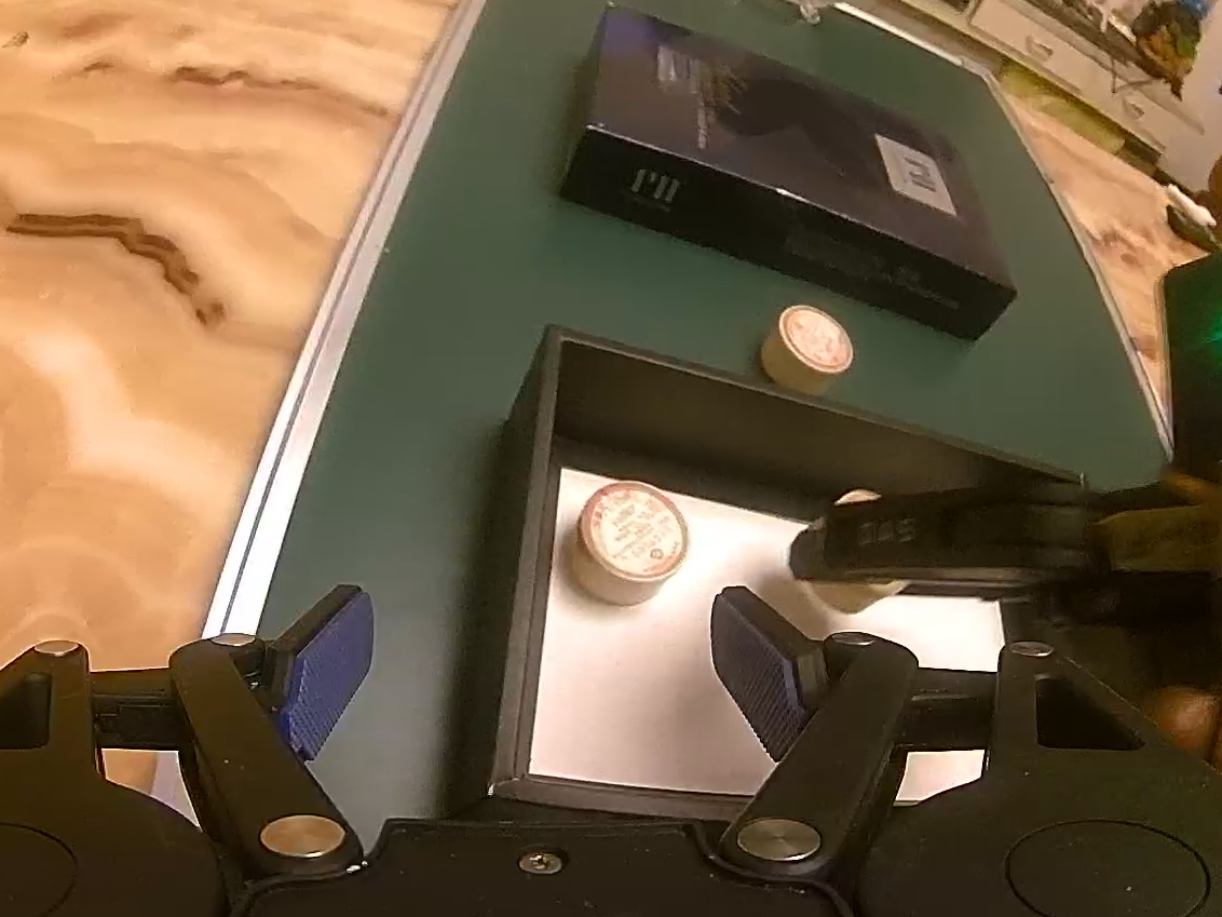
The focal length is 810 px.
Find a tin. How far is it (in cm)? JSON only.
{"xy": [629, 541], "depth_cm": 28.1}
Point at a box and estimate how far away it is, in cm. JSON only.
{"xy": [521, 490], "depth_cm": 25.1}
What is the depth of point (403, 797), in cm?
23.6
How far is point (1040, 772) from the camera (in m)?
0.06
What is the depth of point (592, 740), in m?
0.26
